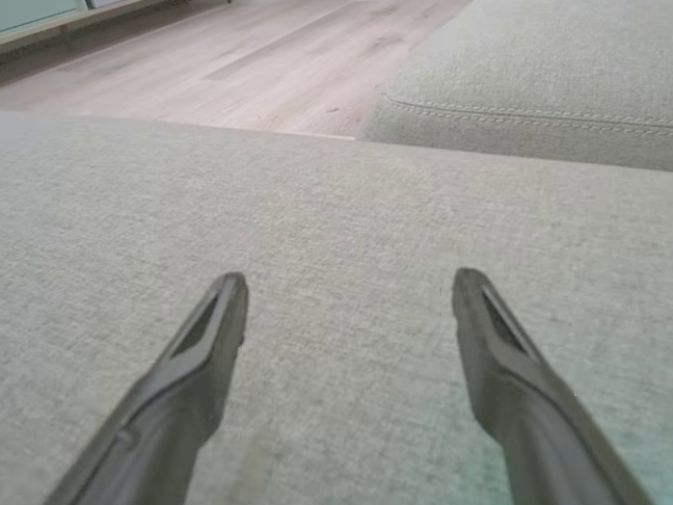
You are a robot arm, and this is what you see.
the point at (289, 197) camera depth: 0.200 metres.
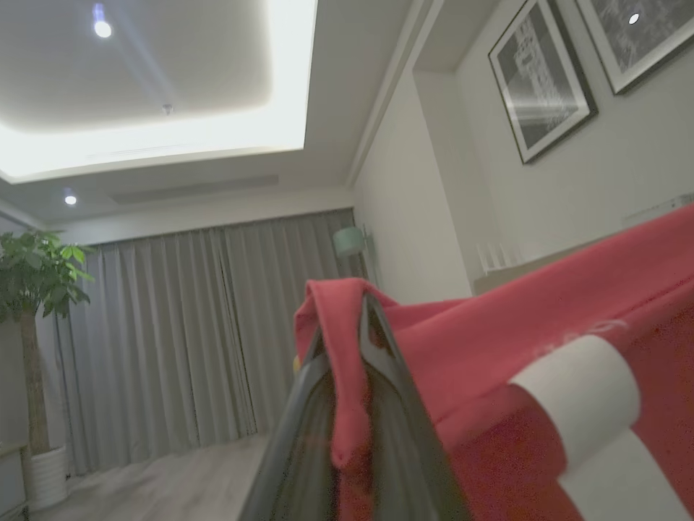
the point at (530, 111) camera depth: 1.586 metres.
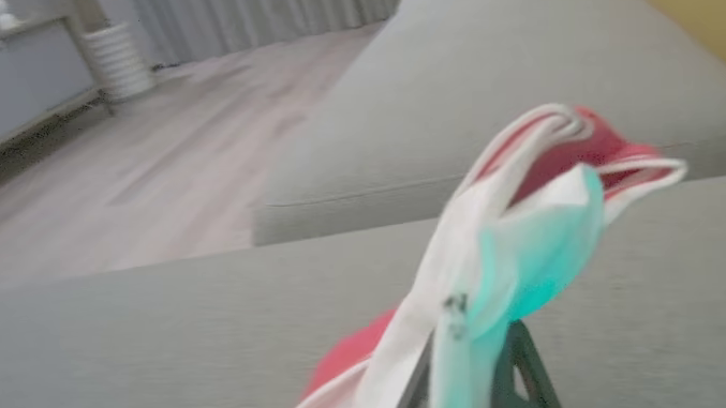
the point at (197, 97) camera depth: 2.954 metres.
